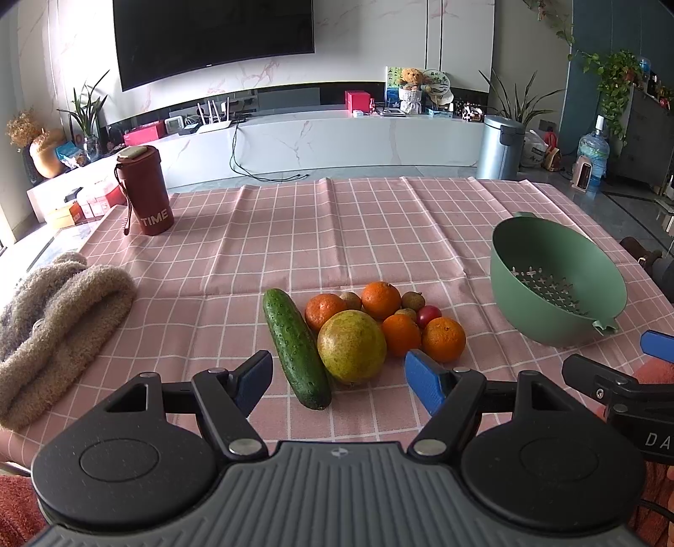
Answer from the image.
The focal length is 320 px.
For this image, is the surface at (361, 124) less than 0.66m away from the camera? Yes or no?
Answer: No
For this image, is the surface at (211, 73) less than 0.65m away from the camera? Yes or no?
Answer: No
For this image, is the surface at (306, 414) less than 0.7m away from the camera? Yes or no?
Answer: Yes
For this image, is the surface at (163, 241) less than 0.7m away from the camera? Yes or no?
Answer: Yes
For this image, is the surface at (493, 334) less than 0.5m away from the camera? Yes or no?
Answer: Yes
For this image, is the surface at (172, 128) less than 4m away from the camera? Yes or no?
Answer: Yes
